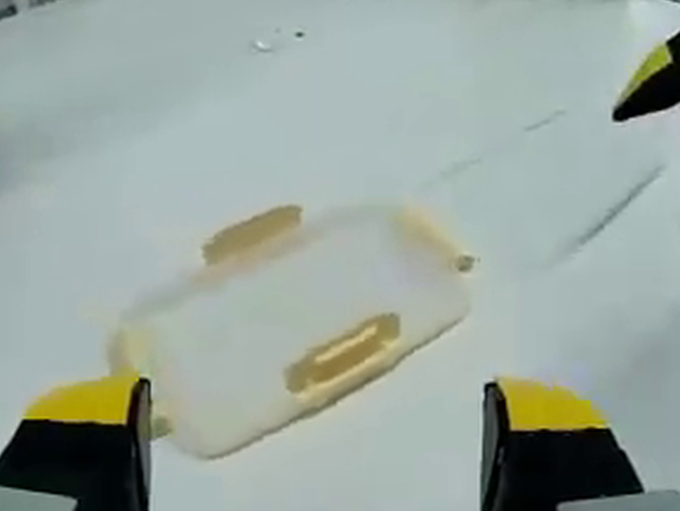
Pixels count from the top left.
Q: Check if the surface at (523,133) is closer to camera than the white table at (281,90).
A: yes
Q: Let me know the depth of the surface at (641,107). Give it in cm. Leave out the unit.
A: 21.8
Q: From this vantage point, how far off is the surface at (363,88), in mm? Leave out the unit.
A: 446
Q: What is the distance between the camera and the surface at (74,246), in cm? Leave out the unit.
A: 31.3
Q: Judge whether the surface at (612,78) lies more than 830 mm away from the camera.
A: no
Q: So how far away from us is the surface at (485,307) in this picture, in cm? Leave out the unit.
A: 26.9
